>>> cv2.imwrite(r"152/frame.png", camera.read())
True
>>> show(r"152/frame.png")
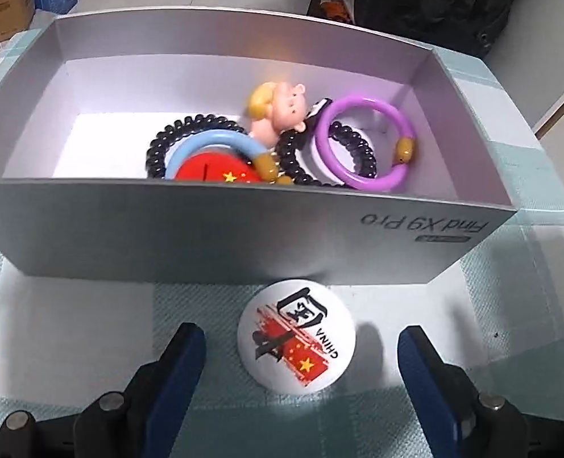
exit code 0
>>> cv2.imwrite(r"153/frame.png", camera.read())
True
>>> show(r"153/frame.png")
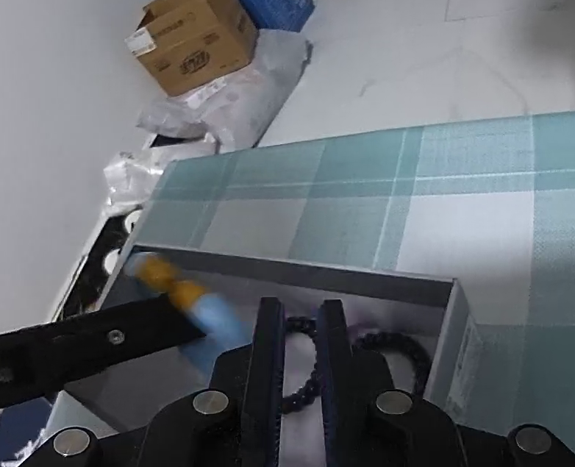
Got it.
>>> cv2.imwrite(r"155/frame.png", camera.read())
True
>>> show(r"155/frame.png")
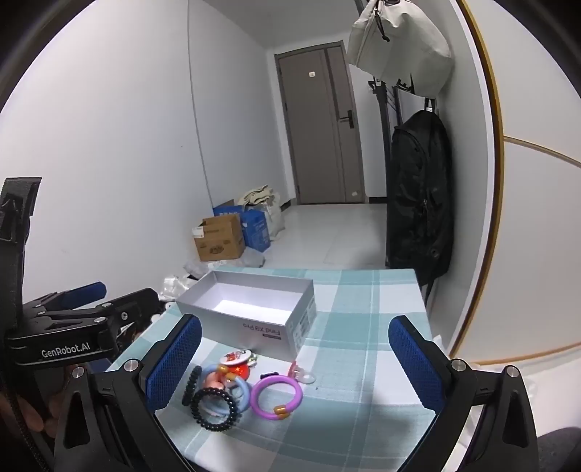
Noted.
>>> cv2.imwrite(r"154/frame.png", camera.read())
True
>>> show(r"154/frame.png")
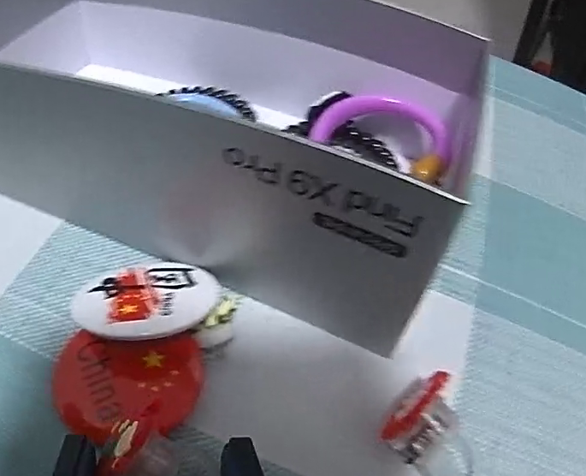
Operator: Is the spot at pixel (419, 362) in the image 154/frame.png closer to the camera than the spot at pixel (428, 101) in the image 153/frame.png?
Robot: Yep.
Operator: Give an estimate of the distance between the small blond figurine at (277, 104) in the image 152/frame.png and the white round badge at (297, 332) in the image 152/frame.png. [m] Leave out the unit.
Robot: 0.096
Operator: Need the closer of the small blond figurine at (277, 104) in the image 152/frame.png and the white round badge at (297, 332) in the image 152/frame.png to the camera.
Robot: white round badge
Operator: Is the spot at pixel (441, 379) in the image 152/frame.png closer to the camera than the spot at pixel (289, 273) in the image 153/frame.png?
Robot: Yep.
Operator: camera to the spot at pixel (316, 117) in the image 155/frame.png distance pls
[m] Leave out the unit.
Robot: 2.222
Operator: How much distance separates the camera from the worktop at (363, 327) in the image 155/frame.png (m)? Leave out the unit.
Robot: 0.282
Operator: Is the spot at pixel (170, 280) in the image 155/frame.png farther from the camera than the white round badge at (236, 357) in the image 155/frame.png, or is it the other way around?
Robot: spot at pixel (170, 280) in the image 155/frame.png
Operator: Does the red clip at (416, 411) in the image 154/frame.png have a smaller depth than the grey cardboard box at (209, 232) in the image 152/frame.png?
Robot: Nope.
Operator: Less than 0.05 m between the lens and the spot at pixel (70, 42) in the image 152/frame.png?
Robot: Nope.
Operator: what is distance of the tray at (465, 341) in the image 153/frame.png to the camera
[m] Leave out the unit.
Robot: 0.155
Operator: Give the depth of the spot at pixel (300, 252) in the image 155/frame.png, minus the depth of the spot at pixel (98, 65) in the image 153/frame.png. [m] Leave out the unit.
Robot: 0.488
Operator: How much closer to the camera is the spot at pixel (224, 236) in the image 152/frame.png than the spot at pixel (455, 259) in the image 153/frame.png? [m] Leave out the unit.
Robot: 0.116
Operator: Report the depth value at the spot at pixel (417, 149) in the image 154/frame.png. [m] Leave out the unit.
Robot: 0.208
